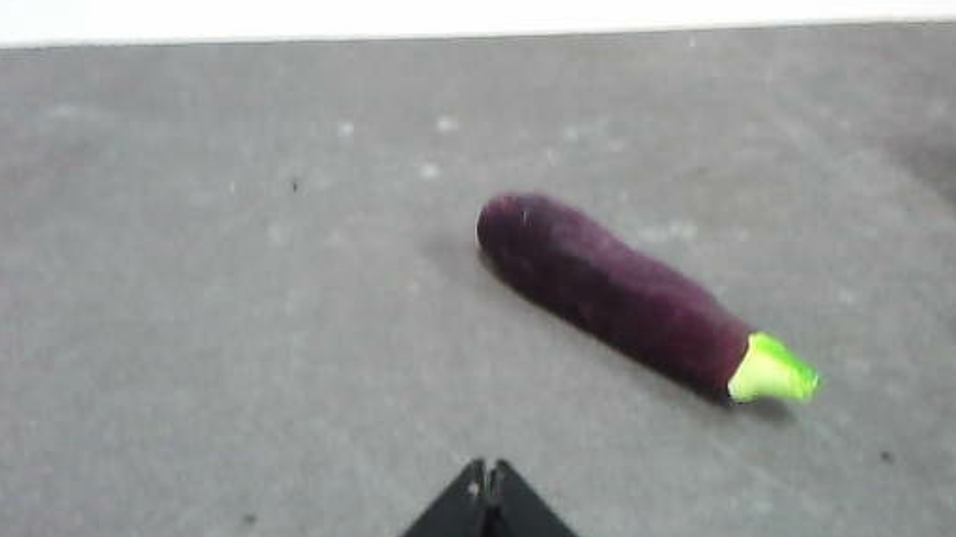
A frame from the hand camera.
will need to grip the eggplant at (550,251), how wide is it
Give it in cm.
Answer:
3.8 centimetres
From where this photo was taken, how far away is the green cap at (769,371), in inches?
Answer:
11.7 inches
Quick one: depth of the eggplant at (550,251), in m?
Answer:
0.360 metres
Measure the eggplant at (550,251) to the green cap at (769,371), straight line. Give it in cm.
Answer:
10.6 centimetres
